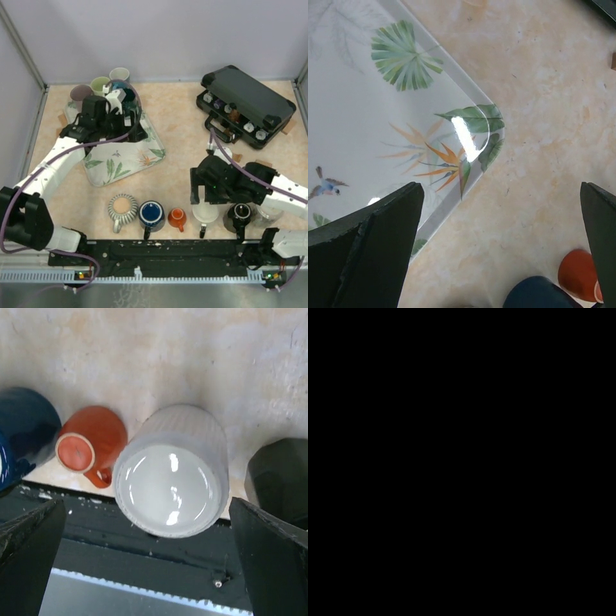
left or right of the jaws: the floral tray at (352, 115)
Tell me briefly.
Looks like left.
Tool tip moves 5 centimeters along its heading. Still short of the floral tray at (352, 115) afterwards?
yes
